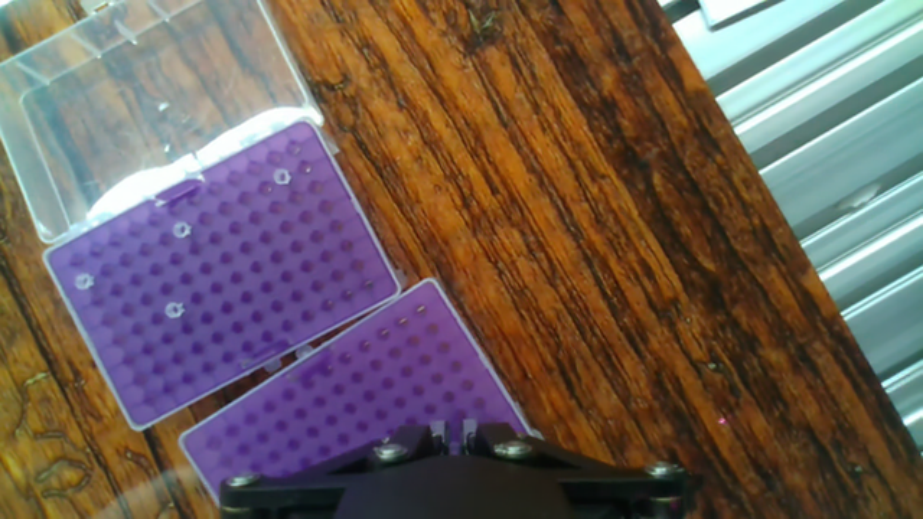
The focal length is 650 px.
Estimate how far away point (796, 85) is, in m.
0.31
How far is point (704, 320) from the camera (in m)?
0.31
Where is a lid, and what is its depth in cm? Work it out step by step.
Pixel: (130, 94)
Opposite edges: (9, 155), (278, 35)
Span in the image = sqrt((278 - 9)**2 + (155 - 35)**2) = 295 px
Real span ~ 13.0 cm
Depth = focal length * real span / span in the image = 650 * 13.0 / 295 = 28.6 cm
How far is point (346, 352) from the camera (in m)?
0.26
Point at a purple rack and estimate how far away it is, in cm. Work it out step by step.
Pixel: (238, 265)
Opposite edges: (87, 344), (356, 203)
Span in the image = sqrt((356 - 87)**2 + (344 - 203)**2) = 304 px
Real span ~ 12.2 cm
Depth = focal length * real span / span in the image = 650 * 12.2 / 304 = 26.1 cm
